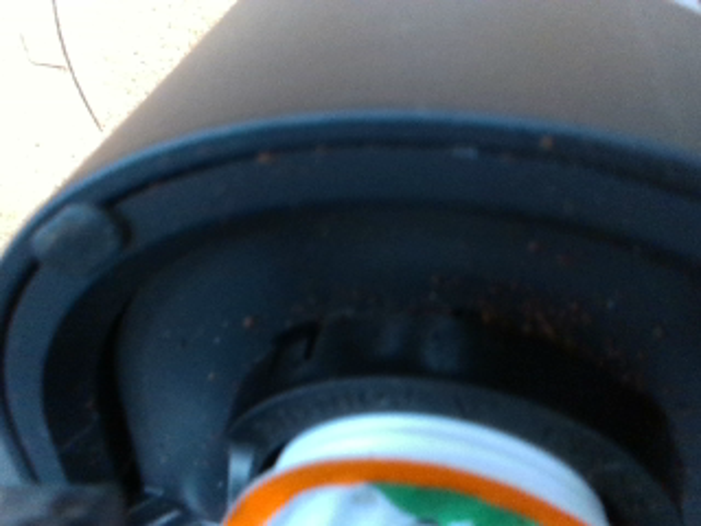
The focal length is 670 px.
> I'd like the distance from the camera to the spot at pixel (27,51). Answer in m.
0.378 m
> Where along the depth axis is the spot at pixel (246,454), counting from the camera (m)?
0.084 m
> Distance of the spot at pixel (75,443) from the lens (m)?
0.094 m
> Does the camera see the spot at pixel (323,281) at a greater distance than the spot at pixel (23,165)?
no
